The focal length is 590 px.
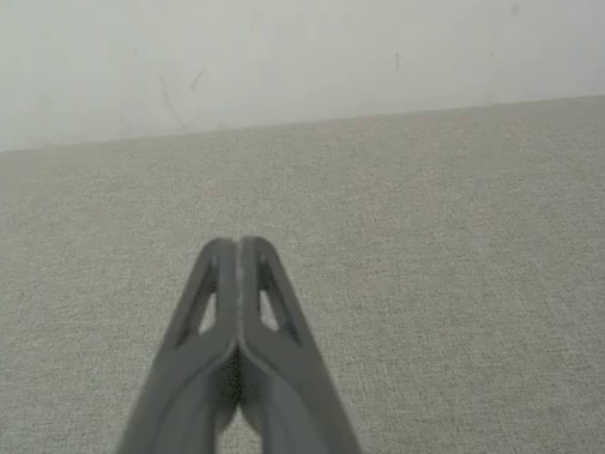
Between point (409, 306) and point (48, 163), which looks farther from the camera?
point (48, 163)

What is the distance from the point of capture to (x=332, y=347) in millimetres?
300

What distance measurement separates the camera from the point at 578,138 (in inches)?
17.95

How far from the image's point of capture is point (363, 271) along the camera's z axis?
34.1 centimetres

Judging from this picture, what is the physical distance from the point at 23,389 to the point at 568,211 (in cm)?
32.9

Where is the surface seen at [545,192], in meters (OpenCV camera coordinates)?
(0.157, -0.023, 0.395)

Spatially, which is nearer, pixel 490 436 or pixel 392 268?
pixel 490 436

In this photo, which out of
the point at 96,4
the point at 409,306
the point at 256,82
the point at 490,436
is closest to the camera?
the point at 490,436

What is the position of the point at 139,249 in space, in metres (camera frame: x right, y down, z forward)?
(-0.106, 0.015, 0.376)

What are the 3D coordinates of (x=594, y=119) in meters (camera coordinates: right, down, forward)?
(0.236, -0.088, 0.486)

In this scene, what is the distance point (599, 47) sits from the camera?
666 mm

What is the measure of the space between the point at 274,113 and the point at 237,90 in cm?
5.2

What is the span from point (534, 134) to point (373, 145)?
0.125 m

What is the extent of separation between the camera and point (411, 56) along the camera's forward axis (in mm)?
651

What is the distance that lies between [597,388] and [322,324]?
0.128 metres

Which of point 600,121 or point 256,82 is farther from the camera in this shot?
point 256,82

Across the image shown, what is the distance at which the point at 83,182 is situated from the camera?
456 millimetres

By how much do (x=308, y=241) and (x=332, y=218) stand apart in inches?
1.10

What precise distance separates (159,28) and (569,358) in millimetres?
496

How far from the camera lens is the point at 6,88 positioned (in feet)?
2.058

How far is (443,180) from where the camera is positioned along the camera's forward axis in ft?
1.357

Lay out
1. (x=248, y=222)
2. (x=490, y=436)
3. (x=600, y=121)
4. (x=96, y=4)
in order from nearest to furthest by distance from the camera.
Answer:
(x=490, y=436), (x=248, y=222), (x=600, y=121), (x=96, y=4)

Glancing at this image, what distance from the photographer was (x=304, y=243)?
364mm
